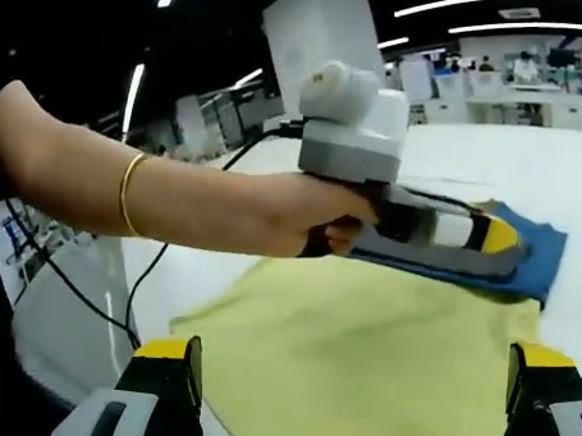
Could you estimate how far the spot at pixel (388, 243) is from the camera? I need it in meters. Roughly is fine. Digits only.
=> 0.32
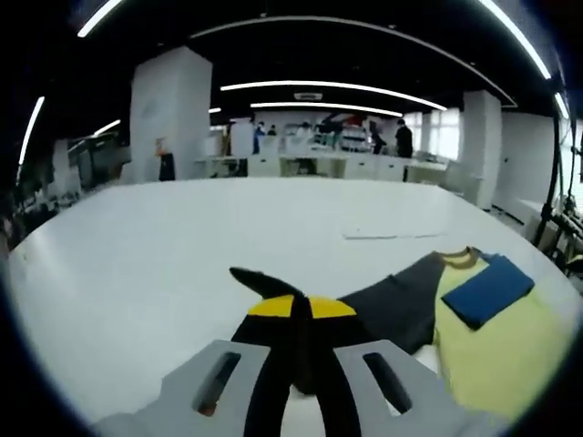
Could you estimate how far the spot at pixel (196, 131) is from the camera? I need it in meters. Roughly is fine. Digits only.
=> 2.44
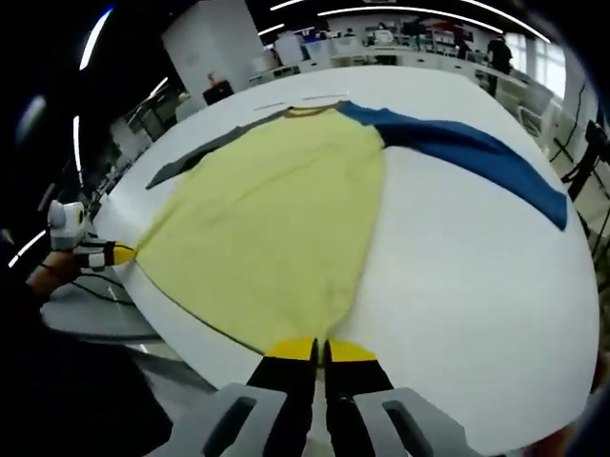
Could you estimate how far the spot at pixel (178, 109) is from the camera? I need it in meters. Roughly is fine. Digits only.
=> 1.23
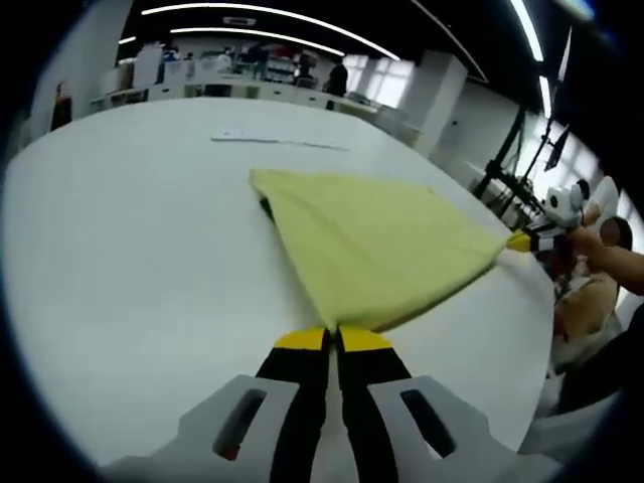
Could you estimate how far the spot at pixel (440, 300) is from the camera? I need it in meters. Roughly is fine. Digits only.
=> 0.18
